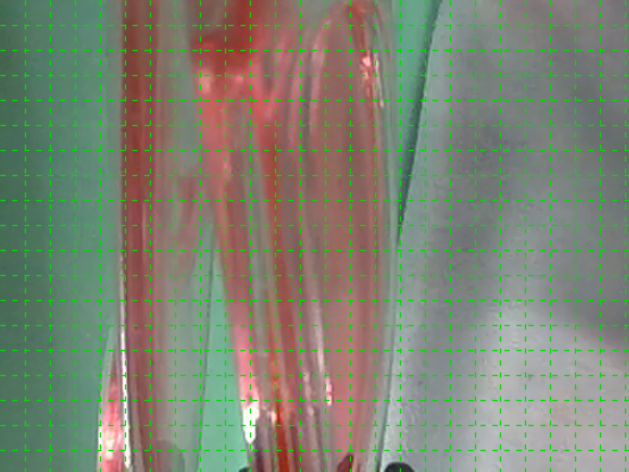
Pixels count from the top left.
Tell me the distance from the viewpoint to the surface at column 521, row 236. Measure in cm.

11.1cm

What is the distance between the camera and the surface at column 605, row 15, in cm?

8.9cm

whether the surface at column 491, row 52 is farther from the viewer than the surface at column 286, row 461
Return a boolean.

True

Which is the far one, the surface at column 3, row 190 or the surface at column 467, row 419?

The surface at column 467, row 419

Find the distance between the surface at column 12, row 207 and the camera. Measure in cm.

8.7cm

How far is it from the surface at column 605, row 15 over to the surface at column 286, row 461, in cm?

6.1cm

